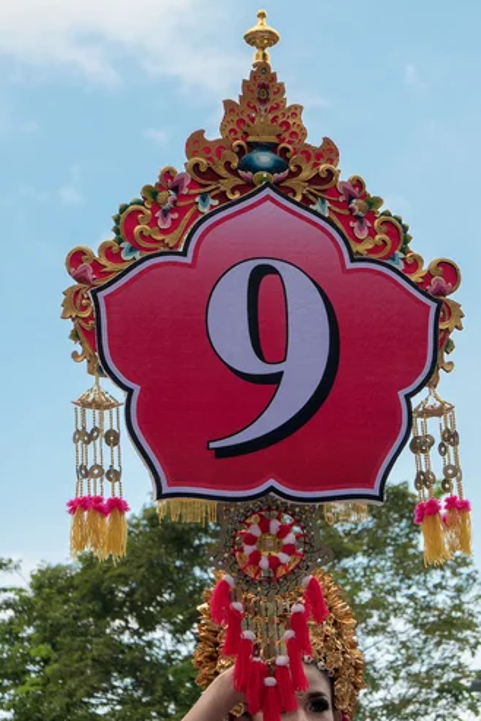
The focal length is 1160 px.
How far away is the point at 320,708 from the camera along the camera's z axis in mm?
4574

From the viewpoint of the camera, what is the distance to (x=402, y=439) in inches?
184

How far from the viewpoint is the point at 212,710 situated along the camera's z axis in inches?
166

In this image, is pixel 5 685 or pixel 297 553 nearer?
pixel 297 553

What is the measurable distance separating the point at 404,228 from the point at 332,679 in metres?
1.94

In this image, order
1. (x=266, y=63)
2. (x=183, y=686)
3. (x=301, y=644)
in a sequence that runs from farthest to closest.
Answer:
(x=183, y=686), (x=266, y=63), (x=301, y=644)

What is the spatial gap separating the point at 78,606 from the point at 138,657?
147 centimetres

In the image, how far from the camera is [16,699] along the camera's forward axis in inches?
653

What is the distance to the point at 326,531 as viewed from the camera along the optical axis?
17.0 m

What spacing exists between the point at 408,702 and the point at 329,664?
12096 mm

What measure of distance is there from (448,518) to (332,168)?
5.17 ft

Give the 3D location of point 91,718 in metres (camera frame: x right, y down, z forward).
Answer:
(-2.00, 4.80, 15.54)

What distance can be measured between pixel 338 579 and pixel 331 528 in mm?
819

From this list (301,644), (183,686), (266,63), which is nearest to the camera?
(301,644)

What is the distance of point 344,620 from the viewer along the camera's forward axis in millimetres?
4917

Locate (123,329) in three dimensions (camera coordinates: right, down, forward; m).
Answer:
(-0.47, -0.12, 4.62)

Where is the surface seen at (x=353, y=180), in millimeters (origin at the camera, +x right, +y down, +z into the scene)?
(492, -786, 5060)

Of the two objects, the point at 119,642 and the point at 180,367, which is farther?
the point at 119,642

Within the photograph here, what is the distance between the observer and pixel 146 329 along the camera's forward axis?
4.63 meters

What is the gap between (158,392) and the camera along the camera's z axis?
4.55 metres

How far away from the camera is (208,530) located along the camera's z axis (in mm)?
16464

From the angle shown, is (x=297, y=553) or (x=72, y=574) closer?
(x=297, y=553)

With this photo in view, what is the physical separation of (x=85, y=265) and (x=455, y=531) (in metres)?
1.90
